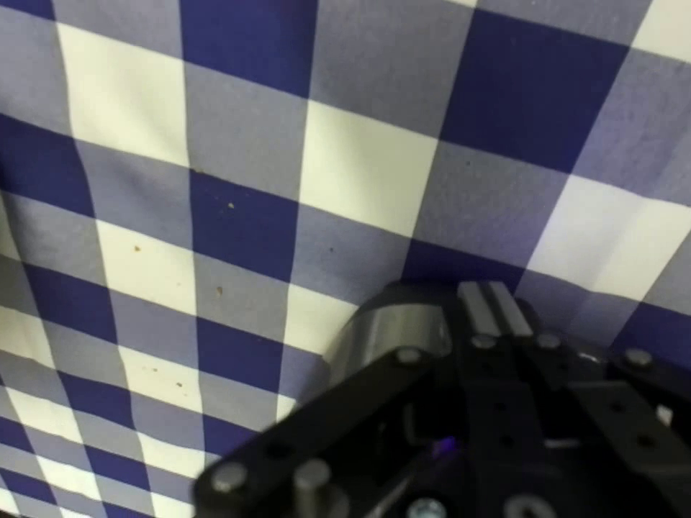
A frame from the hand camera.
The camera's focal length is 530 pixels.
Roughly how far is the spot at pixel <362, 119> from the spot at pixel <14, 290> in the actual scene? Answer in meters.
0.213
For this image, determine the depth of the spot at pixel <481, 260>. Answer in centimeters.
19.5
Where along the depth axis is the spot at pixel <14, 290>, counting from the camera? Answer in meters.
0.281
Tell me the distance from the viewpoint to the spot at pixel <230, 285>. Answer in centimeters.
23.8
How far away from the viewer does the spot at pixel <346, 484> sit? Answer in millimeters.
95
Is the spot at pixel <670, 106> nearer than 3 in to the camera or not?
nope
